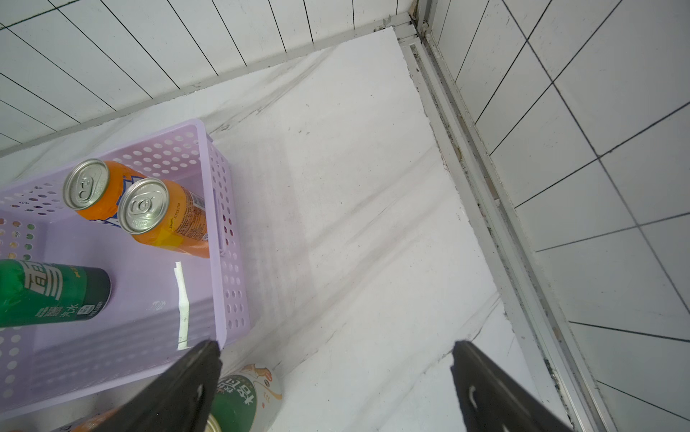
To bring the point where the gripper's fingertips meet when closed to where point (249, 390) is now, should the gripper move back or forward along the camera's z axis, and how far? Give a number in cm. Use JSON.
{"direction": "forward", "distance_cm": 12.8}

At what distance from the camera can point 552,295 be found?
0.308m

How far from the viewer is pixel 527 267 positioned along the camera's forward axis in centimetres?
31.8

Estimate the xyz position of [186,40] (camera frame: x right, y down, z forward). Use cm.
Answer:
(-24.2, -26.4, 39.0)

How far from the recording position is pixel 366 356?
276mm

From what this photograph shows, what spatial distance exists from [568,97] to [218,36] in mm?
473

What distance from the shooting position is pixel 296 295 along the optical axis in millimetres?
304

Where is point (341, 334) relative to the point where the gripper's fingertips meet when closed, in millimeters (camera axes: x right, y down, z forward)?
(5, 80, 190)

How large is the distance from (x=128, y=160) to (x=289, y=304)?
0.276 m

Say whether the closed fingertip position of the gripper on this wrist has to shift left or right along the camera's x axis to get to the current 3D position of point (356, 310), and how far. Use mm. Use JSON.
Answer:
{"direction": "right", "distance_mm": 23}

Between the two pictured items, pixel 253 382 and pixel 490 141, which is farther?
pixel 490 141

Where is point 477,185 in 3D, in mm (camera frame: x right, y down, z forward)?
(192, -39, 329)

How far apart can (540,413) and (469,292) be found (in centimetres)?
24.1

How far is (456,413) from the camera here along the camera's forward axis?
0.822 feet

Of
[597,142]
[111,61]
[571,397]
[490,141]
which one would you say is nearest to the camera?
[597,142]

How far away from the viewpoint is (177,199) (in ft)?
0.790

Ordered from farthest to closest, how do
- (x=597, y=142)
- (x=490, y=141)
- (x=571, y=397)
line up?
(x=490, y=141) > (x=571, y=397) > (x=597, y=142)

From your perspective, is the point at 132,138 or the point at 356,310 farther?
the point at 132,138

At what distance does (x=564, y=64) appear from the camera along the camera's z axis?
0.762 ft

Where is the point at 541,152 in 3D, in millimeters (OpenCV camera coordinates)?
(238, -69, 281)

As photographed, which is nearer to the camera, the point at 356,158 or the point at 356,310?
the point at 356,310

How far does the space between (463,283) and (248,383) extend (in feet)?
0.822

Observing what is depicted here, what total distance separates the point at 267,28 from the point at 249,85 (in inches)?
3.43

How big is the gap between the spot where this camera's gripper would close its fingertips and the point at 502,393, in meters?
0.054

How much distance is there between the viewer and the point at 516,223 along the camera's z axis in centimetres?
33.6

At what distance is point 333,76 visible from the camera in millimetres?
394

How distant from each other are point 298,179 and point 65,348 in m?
0.376
